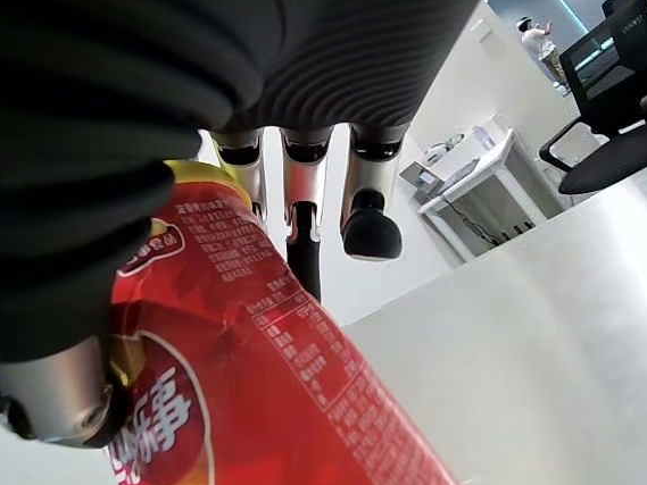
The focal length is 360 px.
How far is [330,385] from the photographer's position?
8.6cm

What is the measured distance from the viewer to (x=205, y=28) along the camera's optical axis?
45 mm

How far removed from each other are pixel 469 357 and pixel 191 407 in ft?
1.210

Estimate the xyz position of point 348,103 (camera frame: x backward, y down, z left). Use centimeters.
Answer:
(-7.9, -3.0, -0.5)

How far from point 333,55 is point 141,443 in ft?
0.277

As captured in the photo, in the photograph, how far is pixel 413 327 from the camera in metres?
0.524

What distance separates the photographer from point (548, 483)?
22.2 cm

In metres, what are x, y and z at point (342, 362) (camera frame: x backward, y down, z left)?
(-0.091, 0.031, -0.005)

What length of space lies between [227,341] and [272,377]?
13 millimetres

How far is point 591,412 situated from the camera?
242 mm

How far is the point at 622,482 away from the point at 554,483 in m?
0.037

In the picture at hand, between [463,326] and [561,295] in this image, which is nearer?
[561,295]

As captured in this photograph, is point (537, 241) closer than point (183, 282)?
No

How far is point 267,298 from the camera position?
90 mm

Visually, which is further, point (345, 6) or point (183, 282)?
point (183, 282)

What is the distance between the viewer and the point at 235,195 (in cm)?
10.6

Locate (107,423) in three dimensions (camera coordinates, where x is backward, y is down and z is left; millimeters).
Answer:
(-70, 38, 45)

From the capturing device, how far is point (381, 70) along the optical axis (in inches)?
2.74

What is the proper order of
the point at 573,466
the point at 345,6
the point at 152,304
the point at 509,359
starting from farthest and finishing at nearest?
1. the point at 509,359
2. the point at 573,466
3. the point at 152,304
4. the point at 345,6

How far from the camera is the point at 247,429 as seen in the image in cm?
6.9

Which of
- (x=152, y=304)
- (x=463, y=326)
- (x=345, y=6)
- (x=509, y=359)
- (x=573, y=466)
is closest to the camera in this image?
(x=345, y=6)

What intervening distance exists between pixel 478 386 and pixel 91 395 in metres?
0.345
